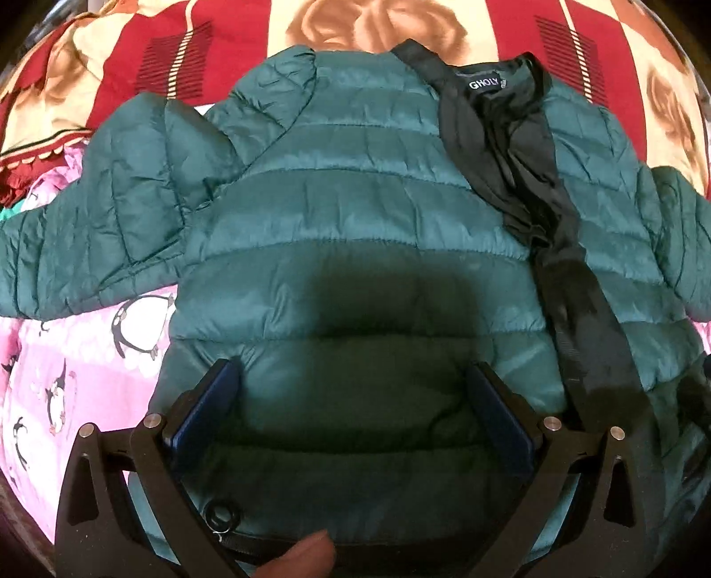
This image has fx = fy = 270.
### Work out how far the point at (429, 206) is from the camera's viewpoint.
5.8 in

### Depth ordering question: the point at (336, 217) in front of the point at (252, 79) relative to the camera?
Yes

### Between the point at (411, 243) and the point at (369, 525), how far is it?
4.9 in

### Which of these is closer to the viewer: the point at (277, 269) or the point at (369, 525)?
The point at (369, 525)

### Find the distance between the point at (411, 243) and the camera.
5.3 in

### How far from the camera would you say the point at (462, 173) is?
6.4 in

